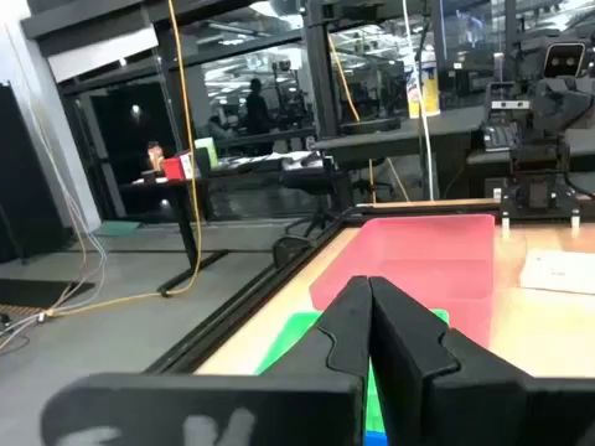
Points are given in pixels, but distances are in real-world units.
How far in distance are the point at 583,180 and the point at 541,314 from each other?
2.140 ft

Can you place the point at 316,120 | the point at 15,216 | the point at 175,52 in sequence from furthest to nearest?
the point at 15,216 → the point at 175,52 → the point at 316,120

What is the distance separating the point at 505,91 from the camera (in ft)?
1.73

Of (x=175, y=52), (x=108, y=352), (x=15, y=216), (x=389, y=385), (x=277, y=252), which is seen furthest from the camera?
(x=15, y=216)

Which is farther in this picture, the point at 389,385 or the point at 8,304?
the point at 8,304

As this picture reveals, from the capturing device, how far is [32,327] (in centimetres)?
276.6

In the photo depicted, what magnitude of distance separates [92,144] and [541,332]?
4.85 metres

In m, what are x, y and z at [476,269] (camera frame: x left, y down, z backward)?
(-0.251, 0.065, -0.542)

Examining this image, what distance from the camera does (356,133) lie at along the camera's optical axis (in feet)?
4.00

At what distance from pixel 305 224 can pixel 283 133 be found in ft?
2.83

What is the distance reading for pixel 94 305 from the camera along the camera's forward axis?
2.93 metres

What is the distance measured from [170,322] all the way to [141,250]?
5.741 feet

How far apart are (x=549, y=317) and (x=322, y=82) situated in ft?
3.16

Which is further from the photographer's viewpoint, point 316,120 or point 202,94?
point 202,94

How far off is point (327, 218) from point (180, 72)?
5.948 feet

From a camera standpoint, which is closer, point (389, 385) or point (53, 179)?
point (389, 385)

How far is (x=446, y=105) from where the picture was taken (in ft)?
4.50

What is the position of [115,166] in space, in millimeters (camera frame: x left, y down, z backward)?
(1938, -607, -4476)

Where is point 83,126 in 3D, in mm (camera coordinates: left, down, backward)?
(2244, -1015, -4420)

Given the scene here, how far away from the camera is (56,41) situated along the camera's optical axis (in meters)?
3.89

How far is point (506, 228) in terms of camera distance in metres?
0.67

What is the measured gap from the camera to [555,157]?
2.021 ft

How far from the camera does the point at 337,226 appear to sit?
0.81m
